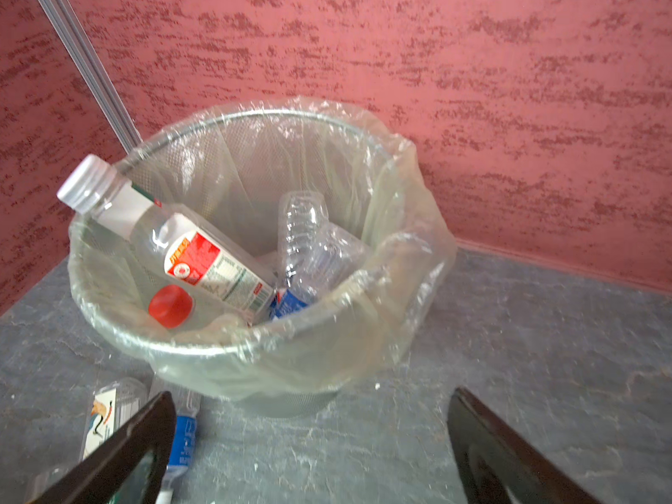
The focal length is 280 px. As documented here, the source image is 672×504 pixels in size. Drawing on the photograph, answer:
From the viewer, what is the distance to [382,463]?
36.0cm

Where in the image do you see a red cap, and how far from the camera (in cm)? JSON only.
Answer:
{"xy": [170, 306], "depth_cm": 21.0}

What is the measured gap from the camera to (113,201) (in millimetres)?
206

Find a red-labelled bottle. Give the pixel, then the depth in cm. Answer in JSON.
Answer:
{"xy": [196, 257], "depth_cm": 24.5}

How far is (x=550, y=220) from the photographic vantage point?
1.637 feet

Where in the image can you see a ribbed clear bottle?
(302, 227)

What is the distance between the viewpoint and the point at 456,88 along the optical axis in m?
0.396

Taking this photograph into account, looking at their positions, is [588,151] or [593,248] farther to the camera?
[593,248]

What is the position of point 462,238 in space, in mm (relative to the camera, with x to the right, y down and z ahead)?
(241, -26, 583)

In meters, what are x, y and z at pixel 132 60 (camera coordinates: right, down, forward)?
(-0.407, -0.358, 0.521)

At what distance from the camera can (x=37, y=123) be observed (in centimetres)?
49.3

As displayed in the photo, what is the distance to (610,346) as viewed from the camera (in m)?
0.454

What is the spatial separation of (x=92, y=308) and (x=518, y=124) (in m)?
0.501

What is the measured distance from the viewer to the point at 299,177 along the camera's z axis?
350mm

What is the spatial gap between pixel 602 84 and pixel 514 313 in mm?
299

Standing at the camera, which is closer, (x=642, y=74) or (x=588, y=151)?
(x=642, y=74)

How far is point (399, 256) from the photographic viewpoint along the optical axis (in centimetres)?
17.4

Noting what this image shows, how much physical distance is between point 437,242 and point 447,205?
0.386 m

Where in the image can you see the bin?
(288, 402)

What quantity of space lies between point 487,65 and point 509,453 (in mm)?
421

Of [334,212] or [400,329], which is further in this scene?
[334,212]
